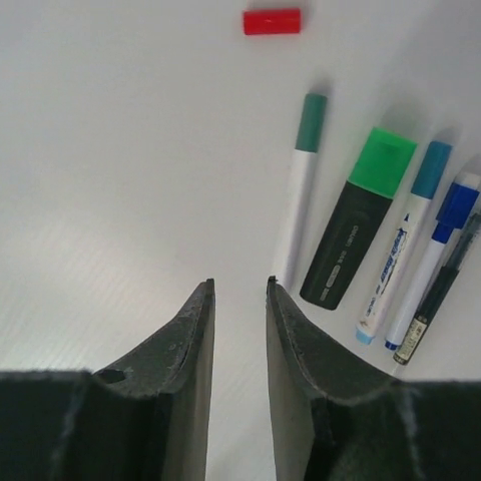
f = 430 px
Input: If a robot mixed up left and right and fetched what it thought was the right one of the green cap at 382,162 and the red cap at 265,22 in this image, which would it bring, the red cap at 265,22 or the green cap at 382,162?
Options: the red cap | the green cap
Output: the red cap
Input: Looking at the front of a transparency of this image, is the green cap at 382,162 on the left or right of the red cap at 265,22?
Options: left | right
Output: right
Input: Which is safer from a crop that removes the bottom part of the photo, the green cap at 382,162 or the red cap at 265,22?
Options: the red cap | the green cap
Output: the red cap
